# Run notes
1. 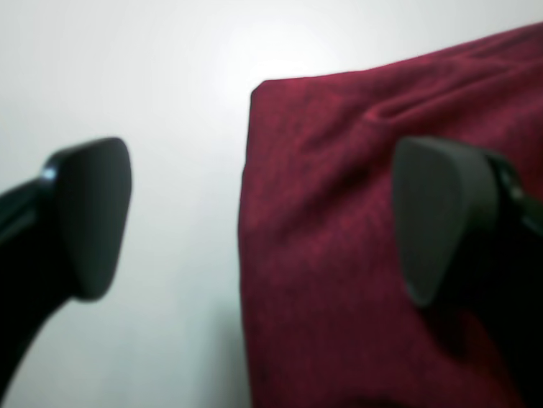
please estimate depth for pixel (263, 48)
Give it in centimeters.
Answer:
17.9
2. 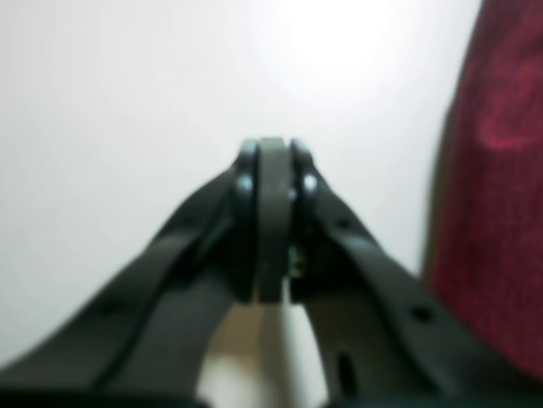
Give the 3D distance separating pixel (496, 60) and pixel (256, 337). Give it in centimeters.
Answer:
11.6
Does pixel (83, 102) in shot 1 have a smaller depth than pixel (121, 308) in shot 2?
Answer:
no
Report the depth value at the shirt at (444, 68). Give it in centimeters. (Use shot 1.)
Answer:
14.3
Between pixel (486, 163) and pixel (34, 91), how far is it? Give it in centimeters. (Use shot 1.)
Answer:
23.8
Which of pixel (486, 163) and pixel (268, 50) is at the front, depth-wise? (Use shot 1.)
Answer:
pixel (486, 163)
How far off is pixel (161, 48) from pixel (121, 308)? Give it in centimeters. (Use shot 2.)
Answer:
10.2
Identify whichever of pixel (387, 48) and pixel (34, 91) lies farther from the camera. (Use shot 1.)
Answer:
pixel (34, 91)
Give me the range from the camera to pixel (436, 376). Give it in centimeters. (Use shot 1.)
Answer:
11.6
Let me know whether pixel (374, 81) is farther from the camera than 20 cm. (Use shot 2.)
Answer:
no
